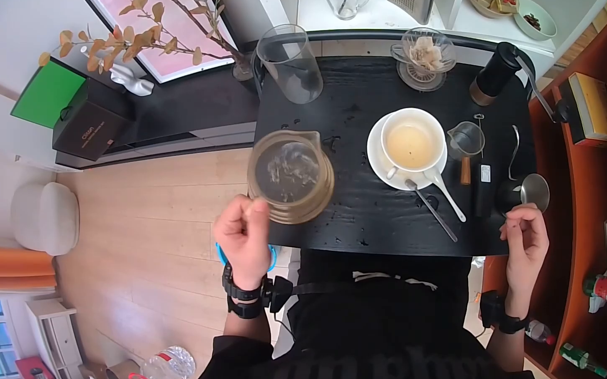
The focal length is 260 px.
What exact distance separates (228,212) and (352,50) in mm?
832

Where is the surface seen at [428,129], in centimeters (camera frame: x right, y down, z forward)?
(19.4, -9.2, 35.9)

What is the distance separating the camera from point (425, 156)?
15.70 inches

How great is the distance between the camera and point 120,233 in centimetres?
138.6

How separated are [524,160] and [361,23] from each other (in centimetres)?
44.9

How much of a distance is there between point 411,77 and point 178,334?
170.5 cm

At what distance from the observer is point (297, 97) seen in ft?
1.634

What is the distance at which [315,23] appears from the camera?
1.644ft

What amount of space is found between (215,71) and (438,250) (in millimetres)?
1034

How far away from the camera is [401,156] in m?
0.412

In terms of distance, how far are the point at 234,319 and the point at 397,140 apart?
398 millimetres

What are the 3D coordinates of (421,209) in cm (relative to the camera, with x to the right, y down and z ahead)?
(20.7, 3.6, 42.0)

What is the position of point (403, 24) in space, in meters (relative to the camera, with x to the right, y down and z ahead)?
(0.212, -0.358, 0.442)

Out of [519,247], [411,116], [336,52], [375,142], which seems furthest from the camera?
[336,52]

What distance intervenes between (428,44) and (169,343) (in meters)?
1.890

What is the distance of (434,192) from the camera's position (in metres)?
0.412

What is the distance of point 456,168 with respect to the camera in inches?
16.62

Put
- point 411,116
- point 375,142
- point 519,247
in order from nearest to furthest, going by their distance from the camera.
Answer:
1. point 519,247
2. point 411,116
3. point 375,142

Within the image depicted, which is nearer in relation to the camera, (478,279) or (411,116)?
(411,116)

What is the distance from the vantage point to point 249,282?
293mm

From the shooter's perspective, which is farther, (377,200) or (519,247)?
(377,200)

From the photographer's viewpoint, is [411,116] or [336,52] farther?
[336,52]

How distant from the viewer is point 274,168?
36.3 centimetres
